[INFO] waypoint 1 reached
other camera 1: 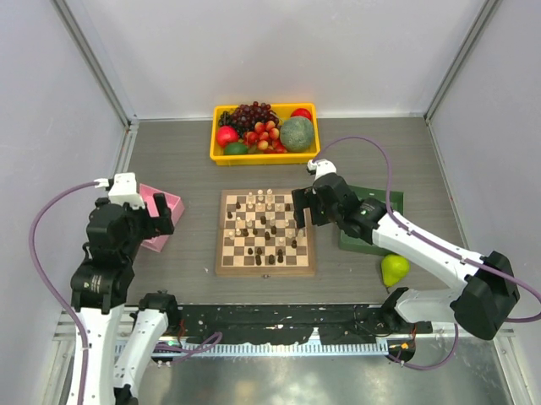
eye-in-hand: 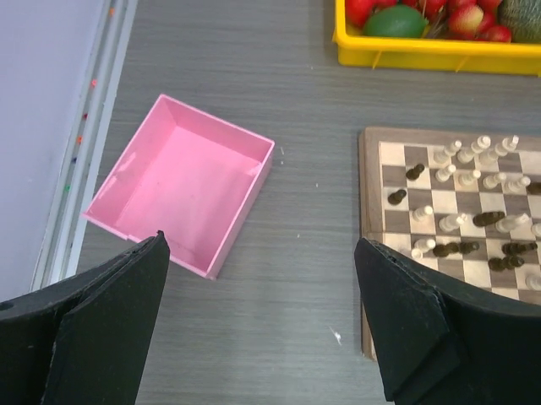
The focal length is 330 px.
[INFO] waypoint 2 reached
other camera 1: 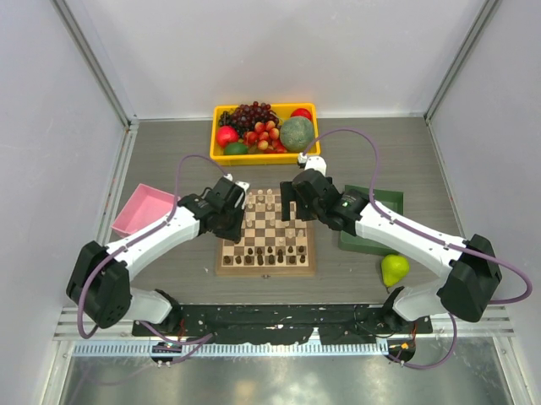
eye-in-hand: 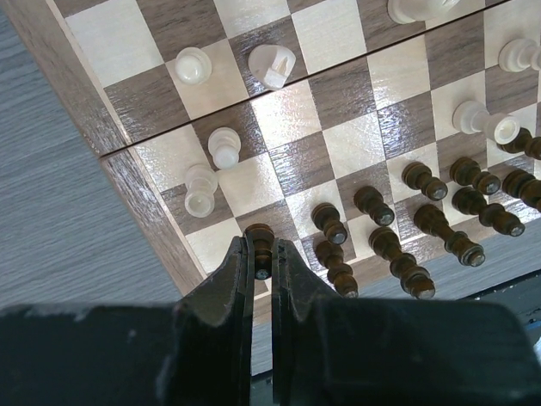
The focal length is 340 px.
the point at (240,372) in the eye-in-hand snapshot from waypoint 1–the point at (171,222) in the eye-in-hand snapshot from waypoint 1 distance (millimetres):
195
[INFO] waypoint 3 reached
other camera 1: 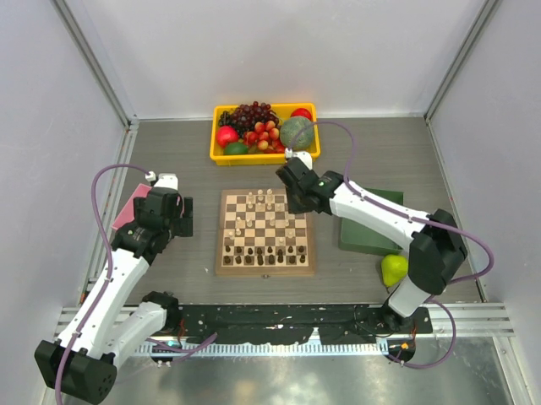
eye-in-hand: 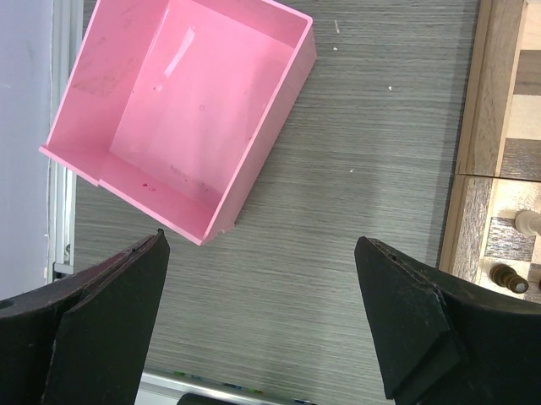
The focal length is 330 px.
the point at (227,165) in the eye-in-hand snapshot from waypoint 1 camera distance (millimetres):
438
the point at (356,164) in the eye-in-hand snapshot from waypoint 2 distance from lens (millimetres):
189
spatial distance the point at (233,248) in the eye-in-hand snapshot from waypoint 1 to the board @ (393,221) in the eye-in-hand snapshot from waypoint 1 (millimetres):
197
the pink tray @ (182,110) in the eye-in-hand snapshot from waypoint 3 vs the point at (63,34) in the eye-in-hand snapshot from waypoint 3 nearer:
pink tray @ (182,110) in the eye-in-hand snapshot from waypoint 3
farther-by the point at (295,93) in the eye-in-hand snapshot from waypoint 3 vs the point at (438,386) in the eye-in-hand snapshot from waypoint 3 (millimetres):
184
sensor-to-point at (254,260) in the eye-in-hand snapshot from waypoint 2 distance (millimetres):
119
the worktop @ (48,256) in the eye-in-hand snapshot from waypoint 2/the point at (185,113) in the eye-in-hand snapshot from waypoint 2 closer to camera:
point at (185,113) in the eye-in-hand snapshot from waypoint 2
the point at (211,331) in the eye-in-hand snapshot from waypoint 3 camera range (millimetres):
318
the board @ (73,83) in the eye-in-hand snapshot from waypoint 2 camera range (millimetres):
151
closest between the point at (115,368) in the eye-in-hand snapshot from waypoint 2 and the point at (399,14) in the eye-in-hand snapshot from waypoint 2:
point at (115,368) in the eye-in-hand snapshot from waypoint 2
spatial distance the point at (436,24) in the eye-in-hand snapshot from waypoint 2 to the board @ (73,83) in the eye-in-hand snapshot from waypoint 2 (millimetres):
172
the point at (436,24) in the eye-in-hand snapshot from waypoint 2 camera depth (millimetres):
162
